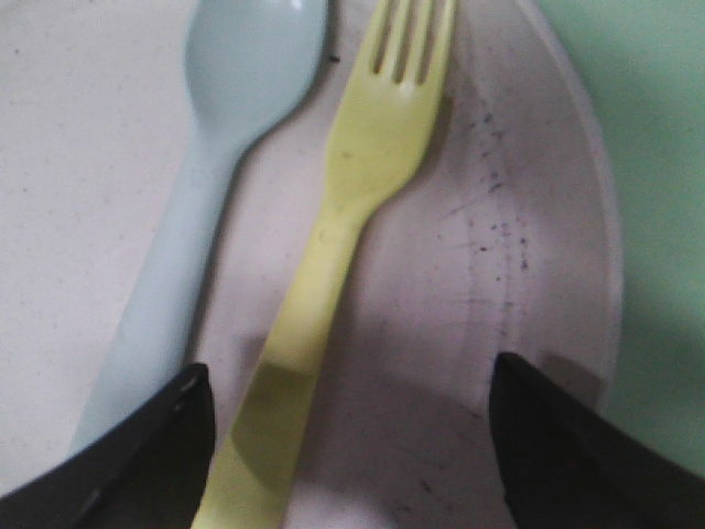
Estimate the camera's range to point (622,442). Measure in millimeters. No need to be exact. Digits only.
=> 79
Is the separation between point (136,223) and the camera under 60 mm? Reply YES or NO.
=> NO
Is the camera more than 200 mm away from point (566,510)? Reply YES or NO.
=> NO
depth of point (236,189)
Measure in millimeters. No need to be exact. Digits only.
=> 134
